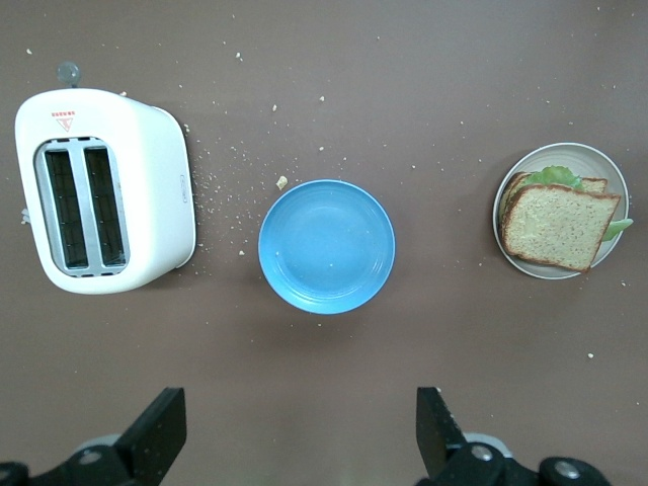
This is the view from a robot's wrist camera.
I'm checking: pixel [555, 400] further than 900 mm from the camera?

no

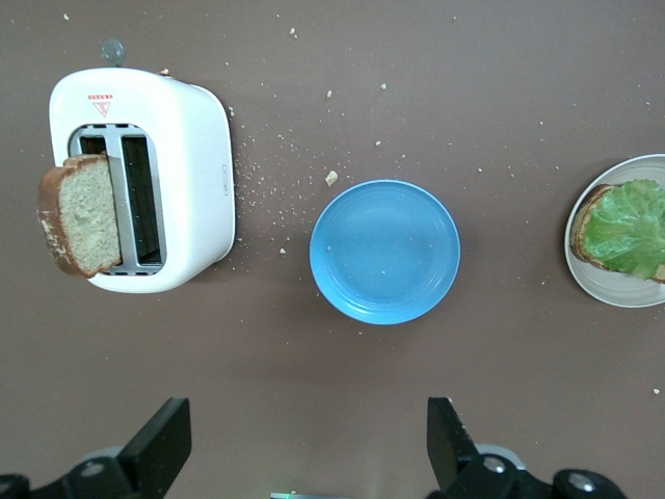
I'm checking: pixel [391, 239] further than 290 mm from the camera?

yes

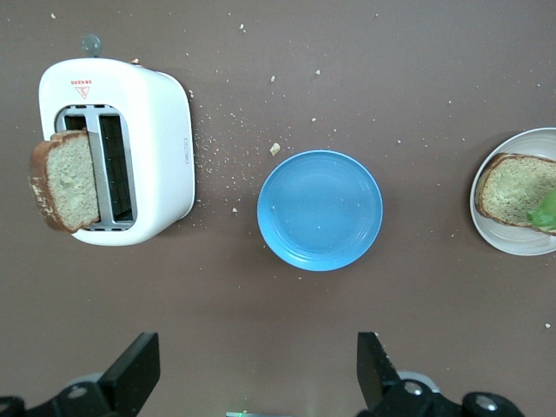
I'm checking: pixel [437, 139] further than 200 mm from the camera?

yes

